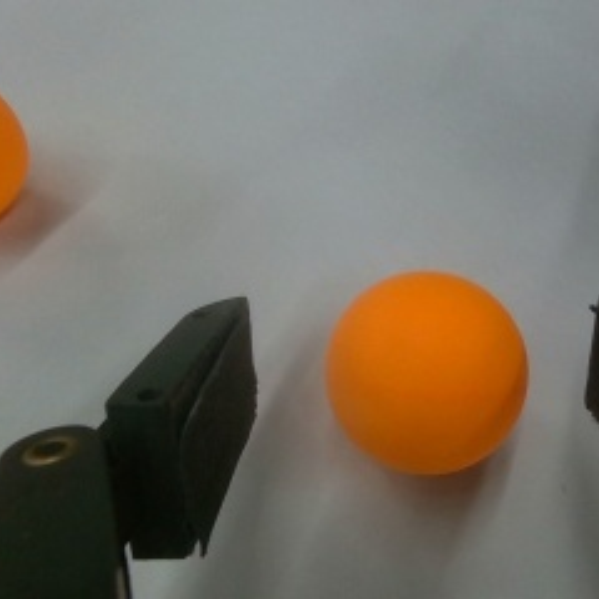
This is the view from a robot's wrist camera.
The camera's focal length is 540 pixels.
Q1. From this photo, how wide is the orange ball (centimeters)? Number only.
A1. 3.8

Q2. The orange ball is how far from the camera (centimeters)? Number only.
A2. 9.2

